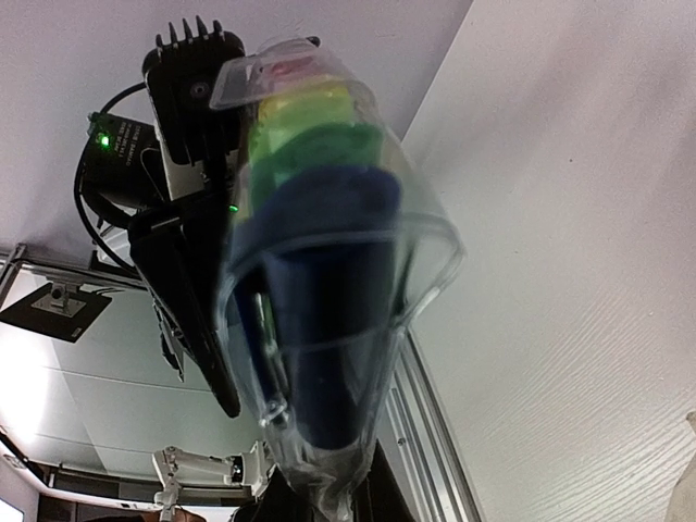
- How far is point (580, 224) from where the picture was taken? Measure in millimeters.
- 310 mm
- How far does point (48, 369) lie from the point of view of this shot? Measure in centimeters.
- 156.0 cm
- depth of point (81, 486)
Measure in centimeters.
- 276.7 cm
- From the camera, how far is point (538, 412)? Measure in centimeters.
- 31.6 cm
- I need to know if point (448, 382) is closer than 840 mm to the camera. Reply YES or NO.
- YES
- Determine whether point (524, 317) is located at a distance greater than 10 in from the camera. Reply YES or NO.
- YES
